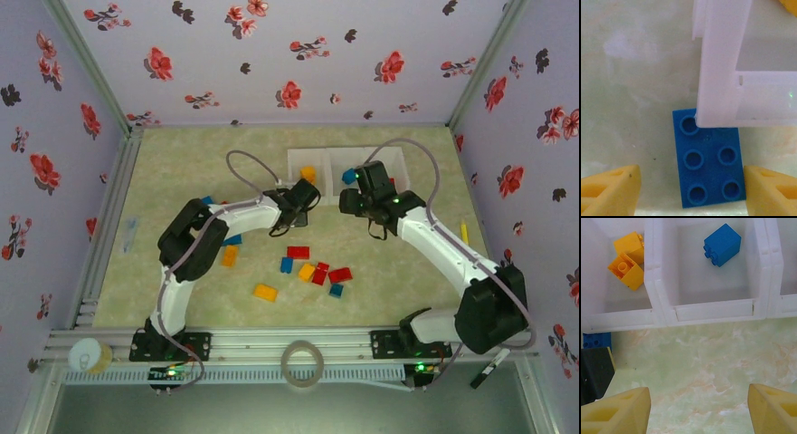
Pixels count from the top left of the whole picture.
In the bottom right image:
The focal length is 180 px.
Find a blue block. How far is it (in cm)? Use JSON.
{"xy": [722, 243], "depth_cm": 23.5}
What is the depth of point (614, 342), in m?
0.269
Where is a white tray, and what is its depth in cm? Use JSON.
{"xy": [659, 311], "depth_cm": 21.5}
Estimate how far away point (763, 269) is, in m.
0.175
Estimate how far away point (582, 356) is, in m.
0.181
